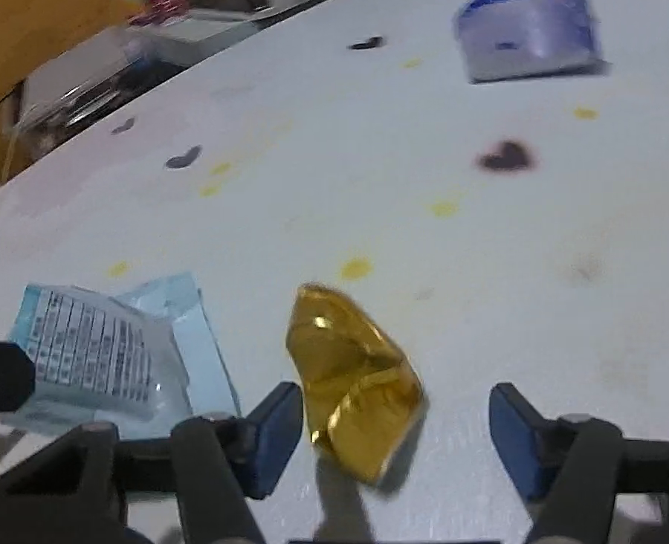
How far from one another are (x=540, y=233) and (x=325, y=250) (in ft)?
0.33

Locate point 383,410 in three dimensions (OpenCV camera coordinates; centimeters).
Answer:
(1.3, 3.7, 14.5)

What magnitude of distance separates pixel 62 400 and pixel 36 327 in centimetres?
2.7

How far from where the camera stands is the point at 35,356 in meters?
0.17

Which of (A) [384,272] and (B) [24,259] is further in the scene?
(B) [24,259]

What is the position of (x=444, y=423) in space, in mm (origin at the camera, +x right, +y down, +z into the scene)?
(35, 50, 176)

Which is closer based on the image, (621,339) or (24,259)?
(621,339)

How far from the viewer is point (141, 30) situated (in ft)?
2.68

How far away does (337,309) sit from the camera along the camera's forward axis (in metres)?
0.15

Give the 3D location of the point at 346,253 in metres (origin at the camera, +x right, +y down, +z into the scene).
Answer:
(0.005, -0.009, 0.256)

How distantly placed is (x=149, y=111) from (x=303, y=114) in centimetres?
20.8

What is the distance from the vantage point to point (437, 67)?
1.249 feet

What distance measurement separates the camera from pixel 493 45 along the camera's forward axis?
32.5cm

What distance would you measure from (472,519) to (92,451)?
113 mm

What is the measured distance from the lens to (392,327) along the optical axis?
0.21m

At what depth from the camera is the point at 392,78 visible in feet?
1.26

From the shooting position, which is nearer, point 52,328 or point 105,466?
point 105,466

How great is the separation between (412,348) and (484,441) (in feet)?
0.16

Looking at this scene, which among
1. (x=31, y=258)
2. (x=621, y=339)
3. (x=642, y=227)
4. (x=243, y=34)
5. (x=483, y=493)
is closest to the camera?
(x=483, y=493)

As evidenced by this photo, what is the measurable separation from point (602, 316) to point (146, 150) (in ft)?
1.22

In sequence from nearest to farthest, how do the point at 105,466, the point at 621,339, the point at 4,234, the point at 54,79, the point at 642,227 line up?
the point at 105,466 → the point at 621,339 → the point at 642,227 → the point at 4,234 → the point at 54,79

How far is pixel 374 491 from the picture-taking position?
0.17 meters

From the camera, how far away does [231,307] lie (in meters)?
0.25
